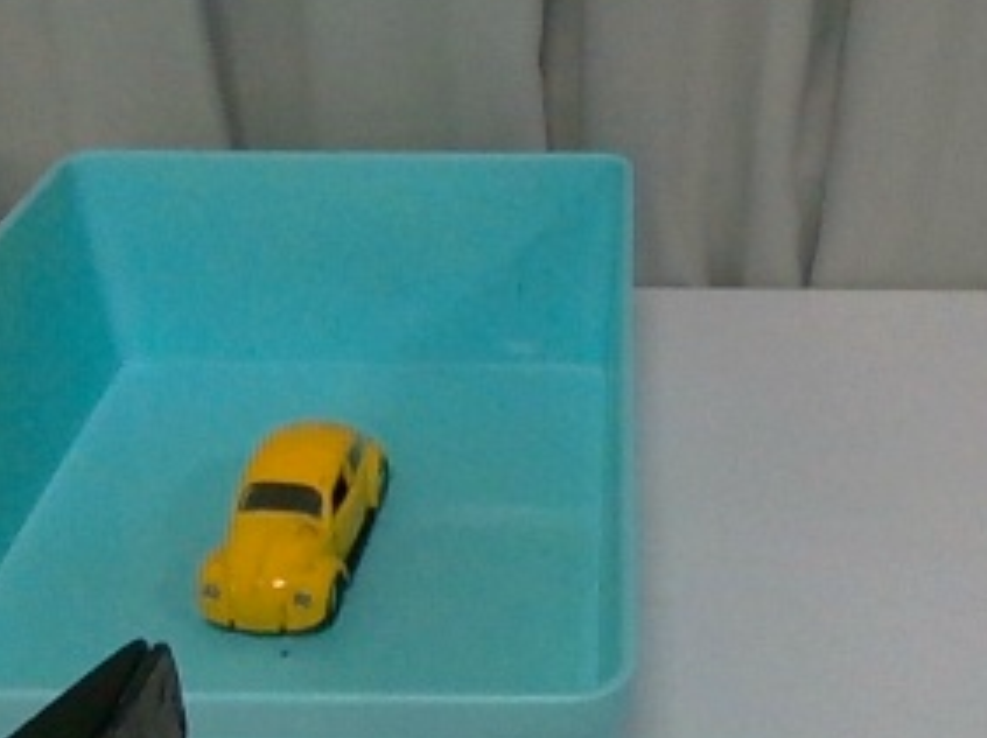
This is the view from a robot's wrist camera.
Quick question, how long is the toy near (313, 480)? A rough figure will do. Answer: 8 cm.
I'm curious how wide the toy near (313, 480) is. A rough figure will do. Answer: 4 cm.
